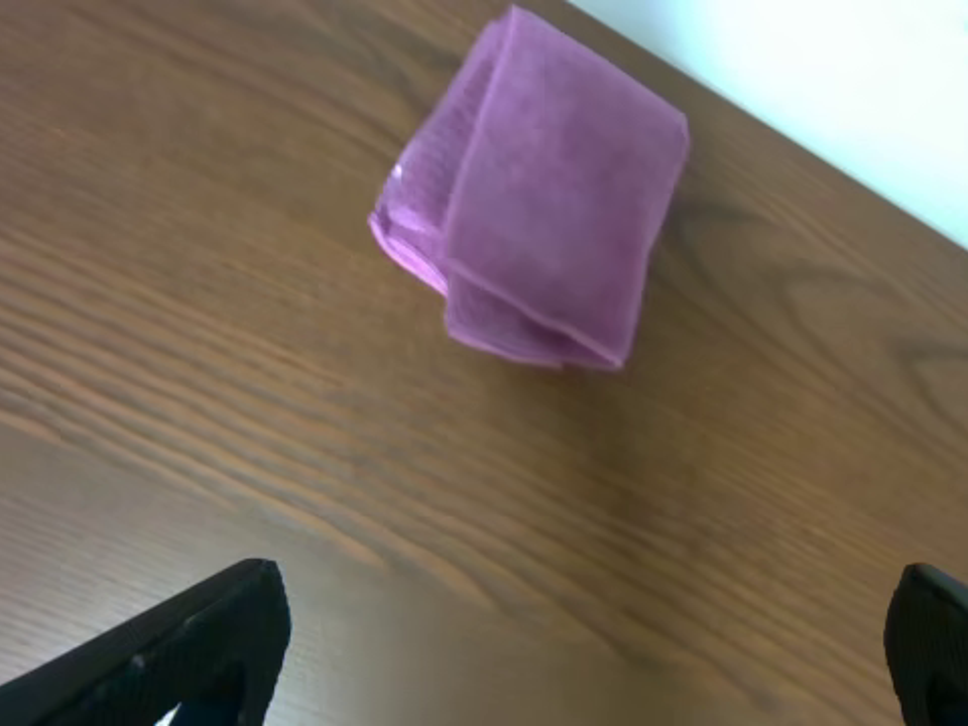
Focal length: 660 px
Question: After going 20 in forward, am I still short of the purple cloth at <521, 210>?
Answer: No.

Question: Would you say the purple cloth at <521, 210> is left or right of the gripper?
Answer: left

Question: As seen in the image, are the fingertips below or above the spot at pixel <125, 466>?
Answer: Below.

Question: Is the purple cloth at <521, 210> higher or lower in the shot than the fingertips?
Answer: Higher.

